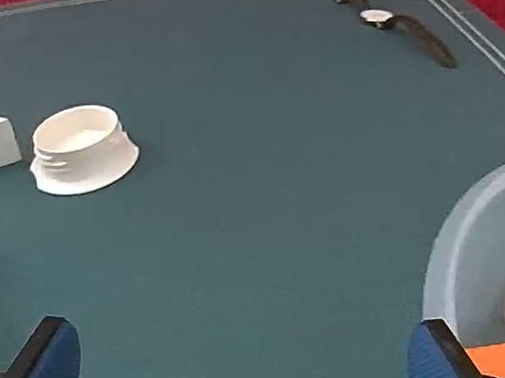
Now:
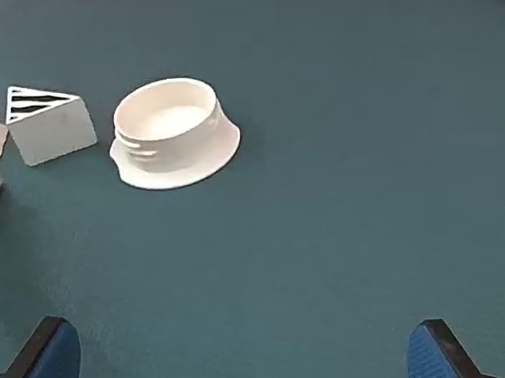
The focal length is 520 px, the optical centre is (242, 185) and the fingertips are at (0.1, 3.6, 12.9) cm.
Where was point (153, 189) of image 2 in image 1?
[62, 194]
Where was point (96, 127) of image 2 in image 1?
[20, 147]
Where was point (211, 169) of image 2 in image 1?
[112, 179]
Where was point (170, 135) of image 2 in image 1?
[77, 148]
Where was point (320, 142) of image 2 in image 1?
[207, 158]
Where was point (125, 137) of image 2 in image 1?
[41, 151]
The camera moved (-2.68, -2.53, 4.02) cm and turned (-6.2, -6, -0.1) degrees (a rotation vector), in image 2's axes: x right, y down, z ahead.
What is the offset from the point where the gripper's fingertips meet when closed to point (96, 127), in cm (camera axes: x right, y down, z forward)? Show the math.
In image 1: (20, 147)
Lens distortion: large, but it has little effect on this depth
Corrected for the turn = (20, 147) rotated by (6.2, 6, 0.1) degrees = (79, 92)
Disparity in y = 92 - 127 = -35 px
Pixels from centre = 92 - 185 = -93 px
Depth = (focal length * move down - pixels from centre * move ahead) / disparity = (520 * (-2.53) - (-93) * 4.02) / (-35) = (-1315.6 - (-373.86)) / (-35) = -941.74 / (-35) = 26.9 cm
Right of the camera ~ -7.8 cm
Down from the camera ~ -3.1 cm
Offset = (right, down, depth) - fingertips = (-7.8, -3.1, 26.9) - (0.1, 3.6, 12.9) = (-7.9, -6.7, 14.0) cm
Between the fingers? no
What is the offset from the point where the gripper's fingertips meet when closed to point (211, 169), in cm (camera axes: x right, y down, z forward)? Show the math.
In image 1: (112, 179)
Lens distortion: small
Corrected for the turn = (112, 179) rotated by (6.2, 6, 0.1) degrees = (168, 123)
Disparity in y = 123 - 169 = -46 px
Pixels from centre = 123 - 185 = -62 px
Depth = (focal length * move down - pixels from centre * move ahead) / disparity = (520 * (-2.53) - (-62) * 4.02) / (-46) = (-1315.6 - (-249.24)) / (-46) = -1066.36 / (-46) = 23.2 cm
Right of the camera = (x - centre x) * depth / focal length = (211 - 242) * 23.2 / 520 = -1.4 cm
Down from the camera = (y - centre y) * depth / focal length = (169 - 185) * 23.2 / 520 = -0.7 cm
Offset = (right, down, depth) - fingertips = (-1.4, -0.7, 23.2) - (0.1, 3.6, 12.9) = (-1.5, -4.3, 10.3) cm
Between the fingers? no
